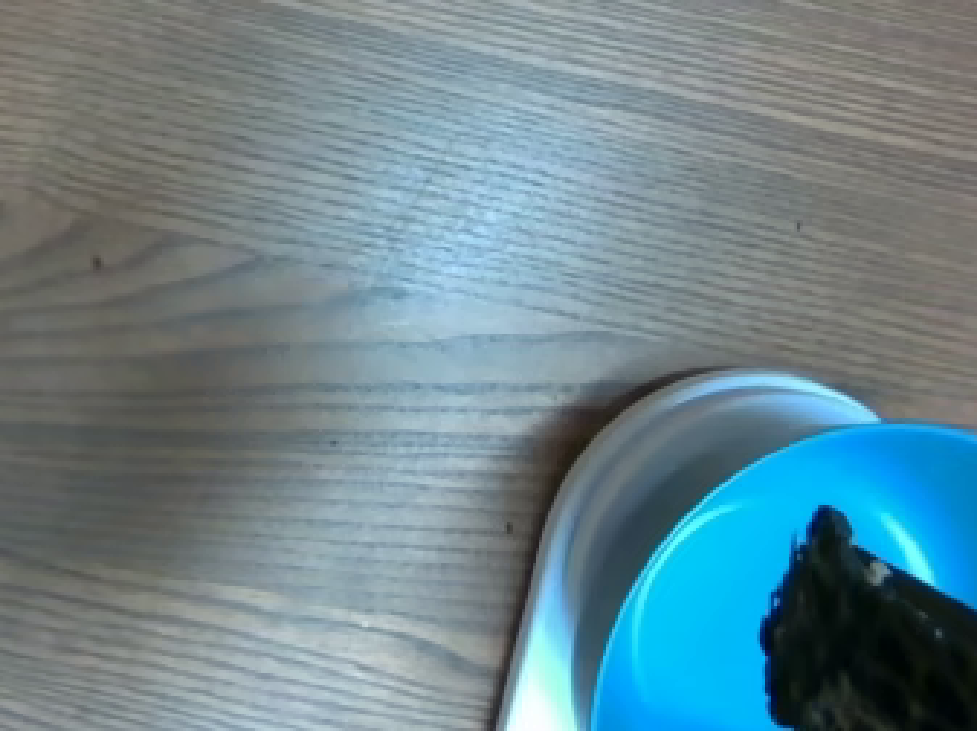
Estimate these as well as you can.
The off-center distance of the bowl located at (963,511) from the gripper centerline is 8 inches to the right.
Projected onto the approach axis, the distance from the fingertips to the bowl located at (963,511) comes to 6 inches.
